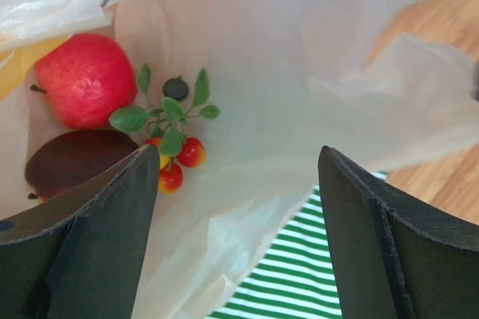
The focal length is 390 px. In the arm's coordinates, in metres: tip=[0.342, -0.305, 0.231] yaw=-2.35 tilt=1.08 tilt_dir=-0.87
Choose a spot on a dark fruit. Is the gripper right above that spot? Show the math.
Dark fruit: pixel (79, 154)
Spot straight below the gripper: (203, 174)
Error right in the image ≈ -0.092 m
Error up in the image ≈ 0.010 m
Image right, in the arm's axes = (cos(yaw), sin(yaw)) = (cos(-2.35), sin(-2.35)) = (-0.703, -0.711)
Image up, in the arm's axes = (-sin(yaw), cos(yaw)) = (0.711, -0.703)
Move = error right * image right + error up * image up = -0.092 * (-0.703, -0.711) + 0.010 * (0.711, -0.703) = (0.072, 0.058) m
Target = tip + move = (0.342, -0.305) + (0.072, 0.058) = (0.414, -0.247) m
Length of the move = sqrt(0.072^2 + 0.058^2) = 0.092 m
Lined up (within 0.02 m)? 0.092 >= 0.02, so no
